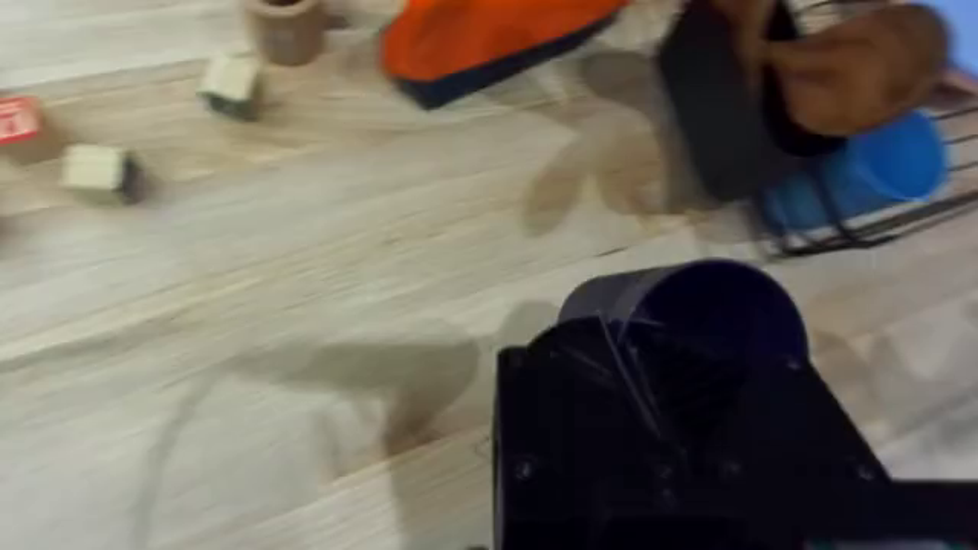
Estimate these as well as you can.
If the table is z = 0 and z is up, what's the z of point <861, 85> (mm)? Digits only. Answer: 195
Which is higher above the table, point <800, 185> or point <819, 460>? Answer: point <819, 460>
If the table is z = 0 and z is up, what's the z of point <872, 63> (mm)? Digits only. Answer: 201
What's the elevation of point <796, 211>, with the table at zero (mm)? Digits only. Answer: 55
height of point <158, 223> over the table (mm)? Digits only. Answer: 0
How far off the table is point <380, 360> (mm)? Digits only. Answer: 0
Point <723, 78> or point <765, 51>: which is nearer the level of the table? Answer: point <723, 78>
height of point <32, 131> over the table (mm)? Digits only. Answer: 30
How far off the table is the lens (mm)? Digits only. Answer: 403
